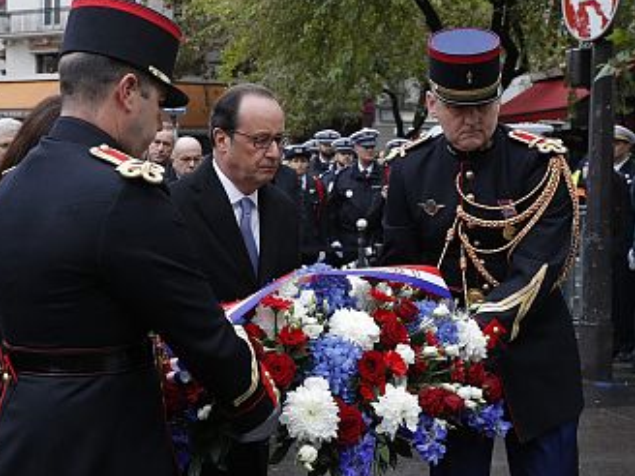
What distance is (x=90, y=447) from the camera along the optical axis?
270 centimetres

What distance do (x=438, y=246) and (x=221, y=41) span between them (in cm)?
3355

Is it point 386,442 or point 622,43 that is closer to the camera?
point 386,442

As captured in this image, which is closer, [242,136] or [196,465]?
[196,465]

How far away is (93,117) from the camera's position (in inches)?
113

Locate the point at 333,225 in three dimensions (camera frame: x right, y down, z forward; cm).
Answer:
(19, -15, 1366)

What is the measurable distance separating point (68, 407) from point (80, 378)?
0.24ft

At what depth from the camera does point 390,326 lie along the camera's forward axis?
3.69m

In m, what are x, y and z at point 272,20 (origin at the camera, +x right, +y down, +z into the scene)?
(-0.88, -4.20, 21.92)

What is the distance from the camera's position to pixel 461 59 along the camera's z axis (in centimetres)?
405

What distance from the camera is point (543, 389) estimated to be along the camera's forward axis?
3993 millimetres

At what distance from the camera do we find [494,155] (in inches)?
166

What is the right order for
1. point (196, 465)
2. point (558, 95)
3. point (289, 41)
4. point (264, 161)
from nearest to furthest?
point (196, 465) → point (264, 161) → point (289, 41) → point (558, 95)

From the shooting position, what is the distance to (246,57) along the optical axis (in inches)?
989

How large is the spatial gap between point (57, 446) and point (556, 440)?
6.57 ft

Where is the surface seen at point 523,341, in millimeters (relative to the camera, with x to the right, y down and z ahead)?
(711, 356, 4022)

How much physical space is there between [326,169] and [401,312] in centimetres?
1250

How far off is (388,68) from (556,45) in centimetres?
402

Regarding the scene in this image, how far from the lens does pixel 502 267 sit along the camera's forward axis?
4.15m

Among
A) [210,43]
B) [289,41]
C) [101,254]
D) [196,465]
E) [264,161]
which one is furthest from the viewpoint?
[210,43]

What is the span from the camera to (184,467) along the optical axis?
344 cm

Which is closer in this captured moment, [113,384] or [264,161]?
[113,384]

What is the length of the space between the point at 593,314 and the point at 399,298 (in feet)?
20.0
